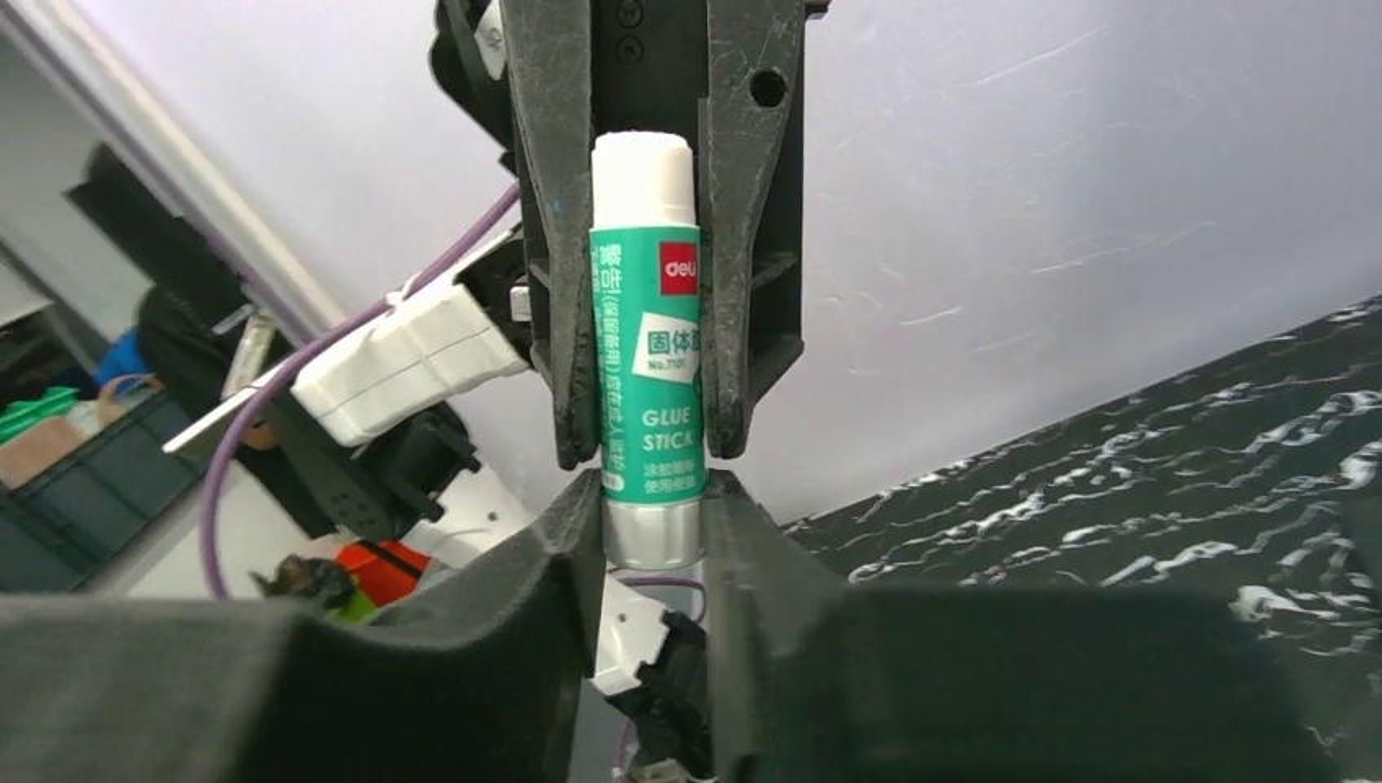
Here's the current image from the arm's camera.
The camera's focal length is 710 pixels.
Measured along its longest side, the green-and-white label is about 4.7 centimetres.
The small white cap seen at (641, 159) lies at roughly 11.7 centimetres from the camera.
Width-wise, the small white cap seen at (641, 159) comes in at 1.7 centimetres.
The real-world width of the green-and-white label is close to 1.7 centimetres.
